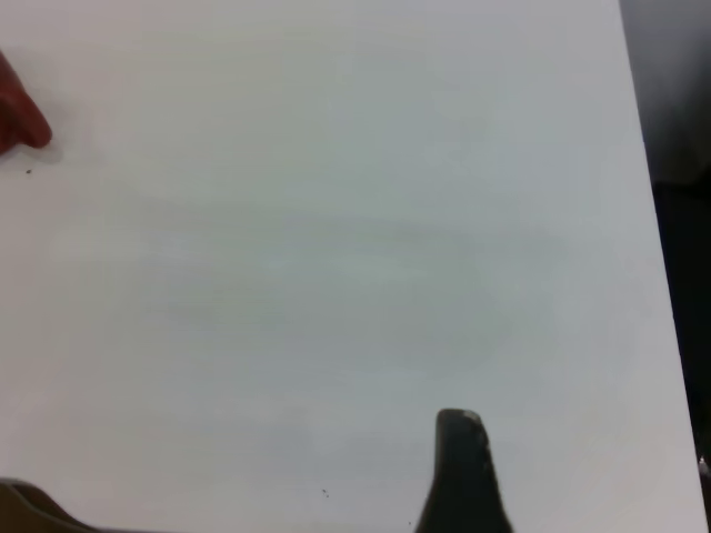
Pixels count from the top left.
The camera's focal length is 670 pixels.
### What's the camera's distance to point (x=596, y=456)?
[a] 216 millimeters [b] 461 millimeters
b

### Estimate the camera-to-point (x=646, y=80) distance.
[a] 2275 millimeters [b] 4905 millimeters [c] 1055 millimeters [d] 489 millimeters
c

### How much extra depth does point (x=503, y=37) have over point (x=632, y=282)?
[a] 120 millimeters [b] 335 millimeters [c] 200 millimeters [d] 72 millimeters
a

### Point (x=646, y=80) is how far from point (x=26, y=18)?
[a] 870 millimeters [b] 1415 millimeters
a

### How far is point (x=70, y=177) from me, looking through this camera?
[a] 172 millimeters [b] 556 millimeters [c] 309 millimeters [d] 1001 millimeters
b

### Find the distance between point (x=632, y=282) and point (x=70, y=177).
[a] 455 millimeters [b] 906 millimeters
a

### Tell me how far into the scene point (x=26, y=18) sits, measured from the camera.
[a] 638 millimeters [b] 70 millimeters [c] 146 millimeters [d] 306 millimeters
a

